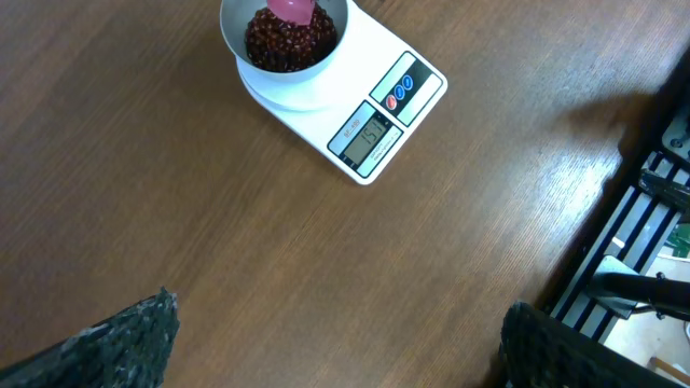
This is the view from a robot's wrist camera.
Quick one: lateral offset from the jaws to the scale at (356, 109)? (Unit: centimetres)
1.1 centimetres right
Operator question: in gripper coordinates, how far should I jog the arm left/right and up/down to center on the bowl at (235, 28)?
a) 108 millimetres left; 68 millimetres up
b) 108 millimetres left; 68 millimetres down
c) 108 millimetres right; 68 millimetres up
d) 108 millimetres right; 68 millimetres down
a
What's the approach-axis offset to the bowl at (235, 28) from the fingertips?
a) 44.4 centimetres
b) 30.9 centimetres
b
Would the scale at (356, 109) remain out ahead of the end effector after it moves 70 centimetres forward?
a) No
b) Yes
a
